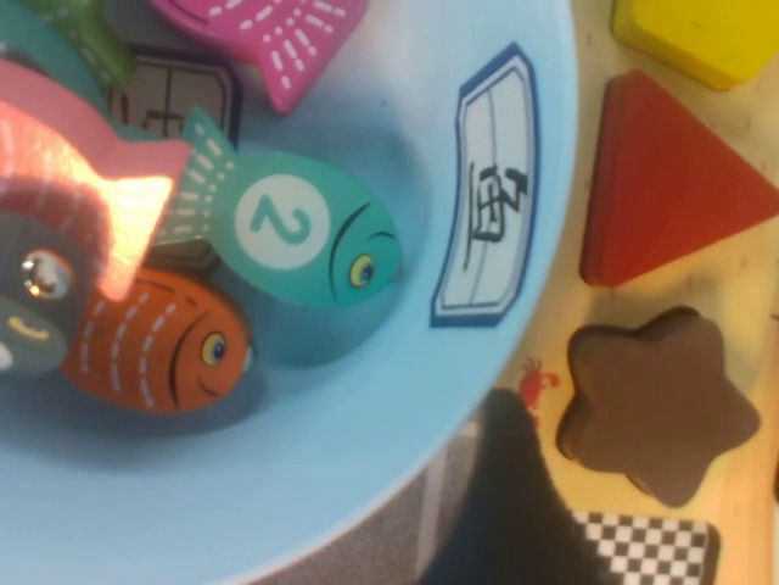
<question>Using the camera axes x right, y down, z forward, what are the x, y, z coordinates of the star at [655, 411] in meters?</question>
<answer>(0.048, 0.019, 0.129)</answer>
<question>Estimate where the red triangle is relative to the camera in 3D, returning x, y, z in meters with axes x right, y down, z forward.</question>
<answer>(0.050, -0.018, 0.125)</answer>
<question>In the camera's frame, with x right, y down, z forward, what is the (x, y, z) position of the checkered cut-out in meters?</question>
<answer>(0.050, 0.047, 0.139)</answer>
